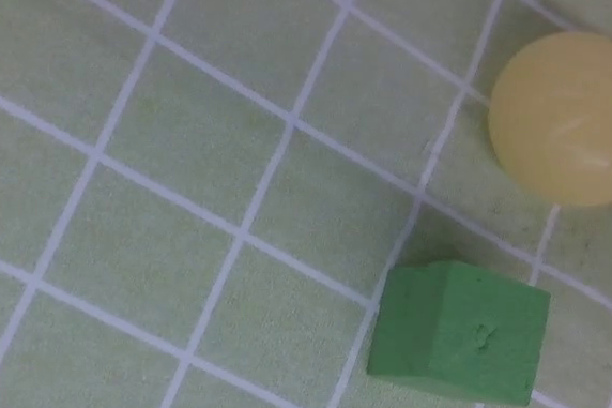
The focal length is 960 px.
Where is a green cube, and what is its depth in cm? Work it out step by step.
Location: (460, 316)
Edge pixels: (379, 312), (540, 349)
Apparent size = sqrt((540 - 379)^2 + (349 - 312)^2) = 165 px
True size: about 4.7 cm
Depth = focal length * true size / apparent size = 960 * 4.7 / 165 = 27.3 cm
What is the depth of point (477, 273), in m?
0.271
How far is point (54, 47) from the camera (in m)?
0.265
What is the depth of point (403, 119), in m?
0.305
